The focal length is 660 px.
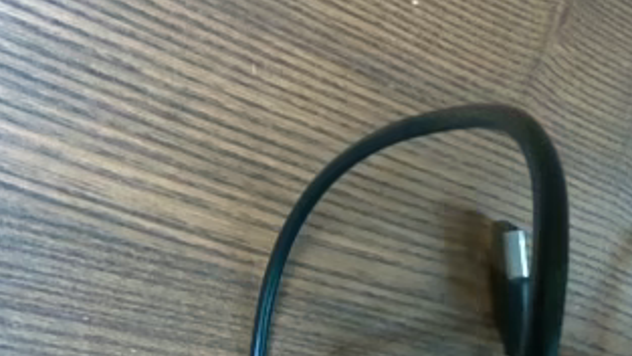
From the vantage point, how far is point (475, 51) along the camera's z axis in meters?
0.159

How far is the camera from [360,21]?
0.500ft

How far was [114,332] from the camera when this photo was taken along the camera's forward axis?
0.143m

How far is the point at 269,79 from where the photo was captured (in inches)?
5.84

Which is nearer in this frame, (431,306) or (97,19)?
(97,19)

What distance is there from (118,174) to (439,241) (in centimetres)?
7.3

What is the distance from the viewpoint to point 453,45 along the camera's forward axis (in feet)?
0.519

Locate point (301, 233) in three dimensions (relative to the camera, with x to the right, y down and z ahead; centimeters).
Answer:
(-0.3, 1.3, 15.2)

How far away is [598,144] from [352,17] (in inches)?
2.97

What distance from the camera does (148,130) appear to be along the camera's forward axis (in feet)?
0.470

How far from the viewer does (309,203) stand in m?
0.152

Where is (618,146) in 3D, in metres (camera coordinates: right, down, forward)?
(0.084, -0.009, 0.172)

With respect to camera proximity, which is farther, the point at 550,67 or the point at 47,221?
the point at 550,67

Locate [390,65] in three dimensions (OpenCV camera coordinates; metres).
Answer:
(0.018, -0.026, 0.155)

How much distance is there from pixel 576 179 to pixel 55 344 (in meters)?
0.129

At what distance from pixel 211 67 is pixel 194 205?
0.029m

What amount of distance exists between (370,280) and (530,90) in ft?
0.208

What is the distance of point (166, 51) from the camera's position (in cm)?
14.3

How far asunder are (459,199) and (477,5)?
1.88 inches

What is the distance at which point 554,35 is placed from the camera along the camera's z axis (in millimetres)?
165

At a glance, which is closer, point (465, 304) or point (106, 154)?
point (106, 154)
